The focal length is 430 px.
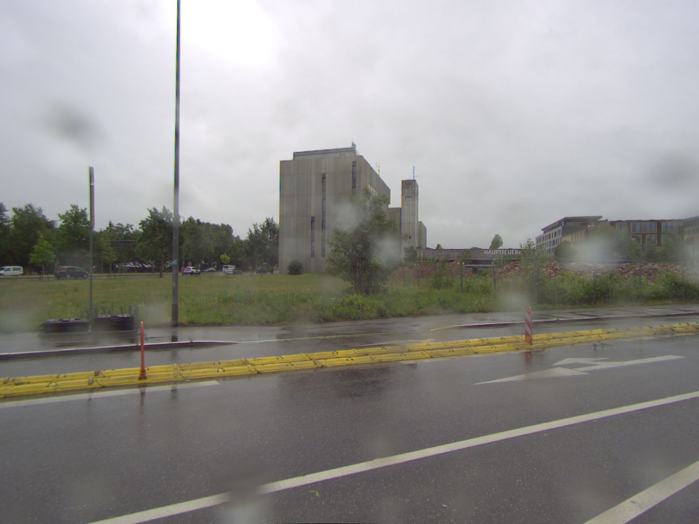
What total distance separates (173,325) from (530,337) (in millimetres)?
8067

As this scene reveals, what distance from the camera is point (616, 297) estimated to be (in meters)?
20.1

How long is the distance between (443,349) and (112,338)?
695cm

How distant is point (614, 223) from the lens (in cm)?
6778

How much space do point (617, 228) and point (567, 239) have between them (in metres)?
8.42

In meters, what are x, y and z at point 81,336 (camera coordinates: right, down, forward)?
(-5.77, 1.54, 8.98)

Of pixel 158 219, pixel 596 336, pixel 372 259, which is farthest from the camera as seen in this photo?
pixel 158 219

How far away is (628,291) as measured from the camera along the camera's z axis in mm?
20738

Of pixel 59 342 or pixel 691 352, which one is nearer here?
pixel 59 342

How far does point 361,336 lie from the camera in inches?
533

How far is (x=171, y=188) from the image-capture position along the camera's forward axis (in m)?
10.4

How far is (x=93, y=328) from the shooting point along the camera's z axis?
30.2ft

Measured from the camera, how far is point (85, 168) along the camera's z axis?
879 centimetres

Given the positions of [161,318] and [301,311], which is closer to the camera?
[161,318]

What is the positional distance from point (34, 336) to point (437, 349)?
8.58 metres

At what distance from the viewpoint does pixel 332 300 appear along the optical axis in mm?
13675

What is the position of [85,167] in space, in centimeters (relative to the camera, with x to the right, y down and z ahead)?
(-554, -192, 880)

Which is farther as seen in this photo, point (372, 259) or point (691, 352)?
point (372, 259)

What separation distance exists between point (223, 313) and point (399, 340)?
5353mm

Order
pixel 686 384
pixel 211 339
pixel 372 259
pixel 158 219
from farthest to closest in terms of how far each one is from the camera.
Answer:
pixel 158 219
pixel 372 259
pixel 686 384
pixel 211 339

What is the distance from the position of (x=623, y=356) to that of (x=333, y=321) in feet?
24.7

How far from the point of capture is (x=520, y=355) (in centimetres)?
883

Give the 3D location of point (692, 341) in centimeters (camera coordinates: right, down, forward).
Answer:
(956, 213, 1243)
